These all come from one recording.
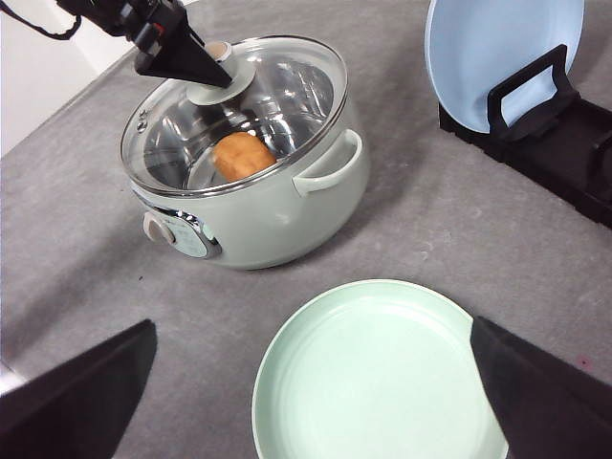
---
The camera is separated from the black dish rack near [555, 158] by 454 millimetres.
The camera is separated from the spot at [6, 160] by 782 millimetres.
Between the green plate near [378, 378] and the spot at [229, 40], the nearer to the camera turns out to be the green plate near [378, 378].
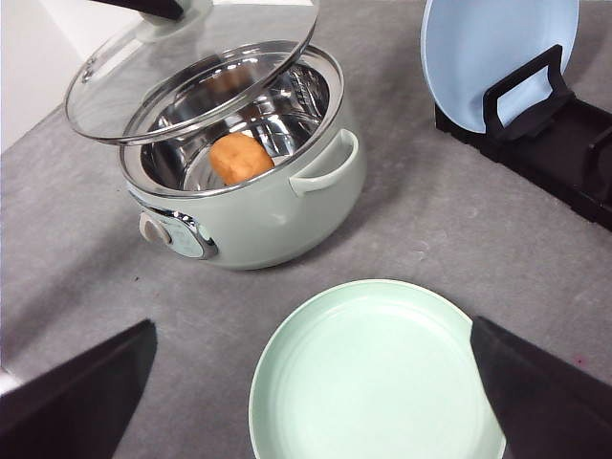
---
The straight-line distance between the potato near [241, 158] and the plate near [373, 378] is 249 millimetres.
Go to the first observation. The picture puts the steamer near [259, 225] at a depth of 393 millimetres.
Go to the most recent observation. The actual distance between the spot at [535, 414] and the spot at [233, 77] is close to 477 millimetres.
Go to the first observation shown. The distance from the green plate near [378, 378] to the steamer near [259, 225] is 168 millimetres.
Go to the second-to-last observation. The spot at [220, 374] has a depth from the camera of 414 millimetres.
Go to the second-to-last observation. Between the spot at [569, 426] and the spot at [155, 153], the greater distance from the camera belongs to the spot at [155, 153].
